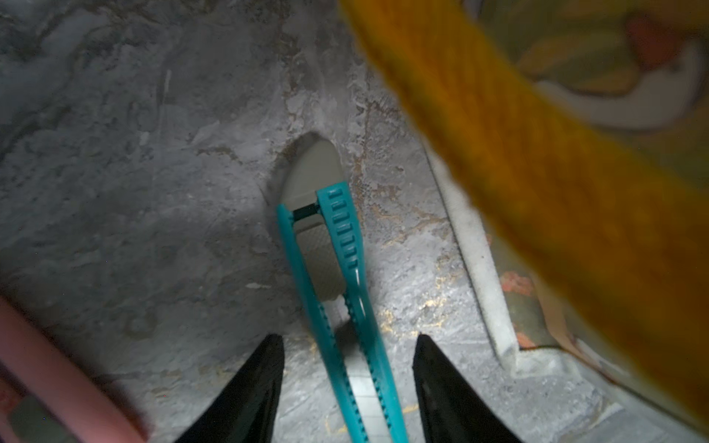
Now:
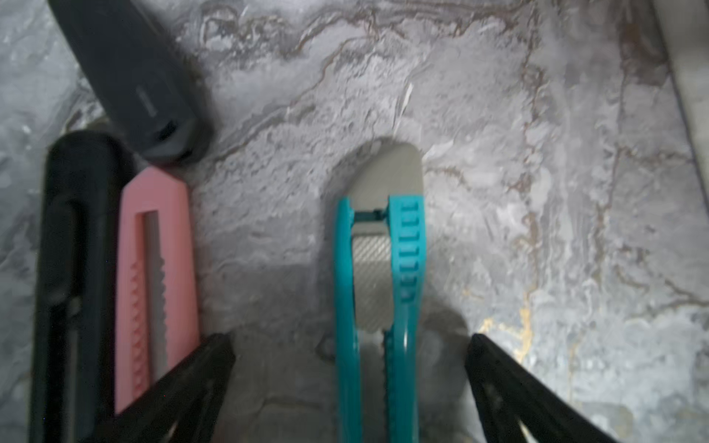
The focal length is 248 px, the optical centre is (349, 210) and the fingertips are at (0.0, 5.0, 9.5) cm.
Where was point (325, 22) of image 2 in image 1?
[61, 13]
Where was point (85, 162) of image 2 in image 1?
out of view
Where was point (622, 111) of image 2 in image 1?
[368, 70]
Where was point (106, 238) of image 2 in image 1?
out of view
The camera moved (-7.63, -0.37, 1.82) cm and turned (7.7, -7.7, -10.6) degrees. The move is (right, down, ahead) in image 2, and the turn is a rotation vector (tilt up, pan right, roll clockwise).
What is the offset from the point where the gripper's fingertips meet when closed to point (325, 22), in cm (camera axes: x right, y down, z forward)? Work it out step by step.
In image 1: (61, 13)
Lens distortion: small
Corrected for the turn = (61, 13) rotated by (-7.7, 7.7, 10.6) degrees = (178, 45)
Disparity in x = 178 - 325 = -147 px
Pixels from centre = 178 - 349 = -171 px
Depth = (focal length × move right - pixels from centre × move ahead) / disparity = (248 × (-7.63) - (-171) × 1.82) / (-147) = (-1892.24 - (-311.22)) / (-147) = -1581.02 / (-147) = 10.8 cm
Right of the camera ≈ -1.0 cm
Down from the camera ≈ -7.7 cm
From the fingertips = (right, down, depth) - fingertips = (-1.0, -7.7, 10.8) - (0.0, 5.0, 9.5) = (-1.0, -12.7, 1.3) cm
Would closing now pinch that exact spot? no
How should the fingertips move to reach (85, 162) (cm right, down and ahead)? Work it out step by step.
In image 1: out of view, so can't triangulate
Depth by eye ≈ 8.9 cm
Right of the camera = (x - centre x) × depth / focal length = (85 - 349) × 8.9 / 248 = -9.5 cm
Down from the camera = (y - centre y) × depth / focal length = (162 - 210) × 8.9 / 248 = -1.7 cm
From the fingertips = (right, down, depth) - fingertips = (-9.5, -1.7, 8.9) - (0.0, 5.0, 9.5) = (-9.5, -6.7, -0.6) cm
Would closing now pinch that exact spot? no
